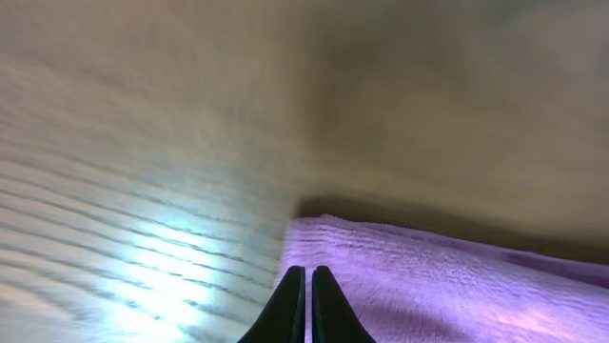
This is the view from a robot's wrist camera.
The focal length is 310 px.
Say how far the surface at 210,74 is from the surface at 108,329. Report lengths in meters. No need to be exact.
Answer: ~0.18 metres
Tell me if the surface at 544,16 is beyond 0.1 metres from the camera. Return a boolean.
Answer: True
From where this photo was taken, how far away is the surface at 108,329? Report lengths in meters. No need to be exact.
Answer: ~0.20 metres
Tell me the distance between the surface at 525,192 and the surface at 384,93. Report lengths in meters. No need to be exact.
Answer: ~0.13 metres
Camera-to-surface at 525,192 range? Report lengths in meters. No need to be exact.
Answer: ~0.22 metres
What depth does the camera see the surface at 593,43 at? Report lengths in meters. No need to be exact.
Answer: ~0.21 metres
